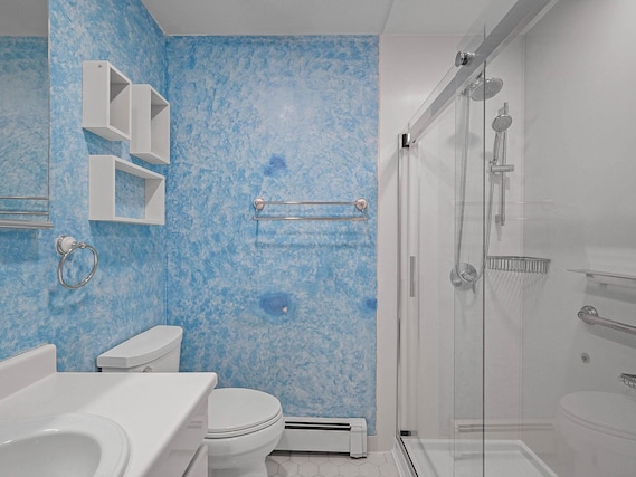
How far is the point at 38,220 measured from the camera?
3.76 feet

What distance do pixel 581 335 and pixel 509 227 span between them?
1.13ft

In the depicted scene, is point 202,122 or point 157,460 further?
point 202,122

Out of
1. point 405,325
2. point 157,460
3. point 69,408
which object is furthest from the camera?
point 405,325

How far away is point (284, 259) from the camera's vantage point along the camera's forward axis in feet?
7.13

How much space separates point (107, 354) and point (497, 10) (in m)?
1.70

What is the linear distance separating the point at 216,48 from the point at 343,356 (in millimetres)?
1835

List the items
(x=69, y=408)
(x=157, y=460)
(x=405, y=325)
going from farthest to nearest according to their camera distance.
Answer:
1. (x=405, y=325)
2. (x=69, y=408)
3. (x=157, y=460)

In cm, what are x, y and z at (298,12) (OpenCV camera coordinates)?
(-10, -112, 196)

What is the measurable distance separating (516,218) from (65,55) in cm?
151

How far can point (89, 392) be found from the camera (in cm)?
103

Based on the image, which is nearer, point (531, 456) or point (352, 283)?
point (531, 456)

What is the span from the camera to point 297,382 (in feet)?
7.11

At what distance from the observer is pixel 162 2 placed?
6.22 ft

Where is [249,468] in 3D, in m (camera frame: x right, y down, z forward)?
(-0.29, 0.96, 1.65)

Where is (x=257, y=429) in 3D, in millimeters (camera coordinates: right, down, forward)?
(-238, 753, 1557)

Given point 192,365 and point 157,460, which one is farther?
point 192,365

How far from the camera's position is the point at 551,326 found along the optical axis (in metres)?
0.97

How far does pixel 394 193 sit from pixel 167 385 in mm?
1519

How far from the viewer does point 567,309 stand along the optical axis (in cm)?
91

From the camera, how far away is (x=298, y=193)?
7.11 feet

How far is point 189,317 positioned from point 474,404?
1.54 meters

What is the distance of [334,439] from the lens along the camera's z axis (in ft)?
6.80
